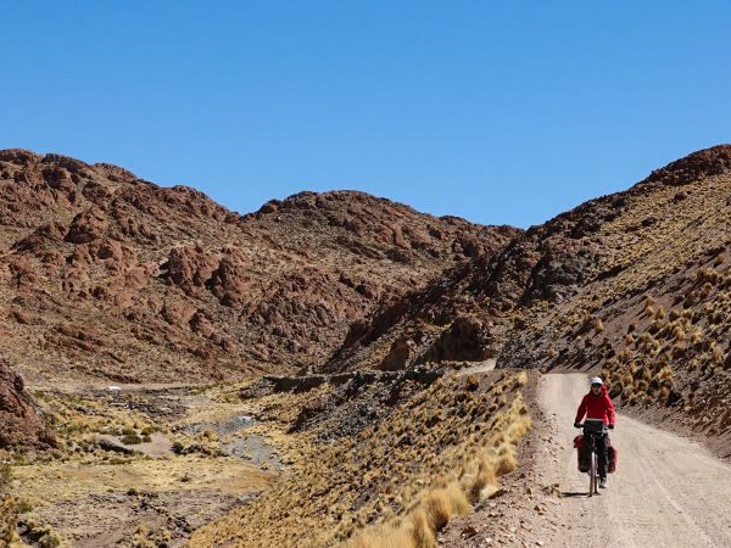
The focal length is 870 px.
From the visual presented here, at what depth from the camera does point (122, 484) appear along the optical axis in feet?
130

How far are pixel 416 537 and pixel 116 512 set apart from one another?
27.1 m

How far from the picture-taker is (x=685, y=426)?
23056mm

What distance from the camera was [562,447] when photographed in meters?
17.9

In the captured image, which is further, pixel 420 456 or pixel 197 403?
pixel 197 403

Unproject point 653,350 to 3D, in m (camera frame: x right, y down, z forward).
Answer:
(11.11, 2.94, 33.92)

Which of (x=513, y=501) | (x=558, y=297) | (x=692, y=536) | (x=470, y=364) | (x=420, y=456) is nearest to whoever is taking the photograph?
(x=692, y=536)

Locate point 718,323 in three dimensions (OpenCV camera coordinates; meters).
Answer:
(12.50, 1.75, 31.23)

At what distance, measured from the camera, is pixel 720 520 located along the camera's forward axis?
11.4 metres

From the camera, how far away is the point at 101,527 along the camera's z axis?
33.9 metres

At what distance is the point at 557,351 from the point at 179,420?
31644mm

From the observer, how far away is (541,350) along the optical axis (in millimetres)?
51653

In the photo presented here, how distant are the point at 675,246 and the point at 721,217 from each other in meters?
3.84

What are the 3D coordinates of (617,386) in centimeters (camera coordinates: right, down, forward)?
(915, 411, 3194)

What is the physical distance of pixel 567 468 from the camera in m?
15.6

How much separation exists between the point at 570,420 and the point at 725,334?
8.58 m

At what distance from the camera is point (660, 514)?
38.6ft

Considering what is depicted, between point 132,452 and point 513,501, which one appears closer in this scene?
point 513,501

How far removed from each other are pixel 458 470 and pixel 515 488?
4.25 m

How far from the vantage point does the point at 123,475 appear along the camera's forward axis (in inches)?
1625

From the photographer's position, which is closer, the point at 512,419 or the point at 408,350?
the point at 512,419

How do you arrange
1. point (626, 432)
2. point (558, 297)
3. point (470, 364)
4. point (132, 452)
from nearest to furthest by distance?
point (626, 432) < point (132, 452) < point (470, 364) < point (558, 297)

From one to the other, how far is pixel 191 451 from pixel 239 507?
1329 centimetres
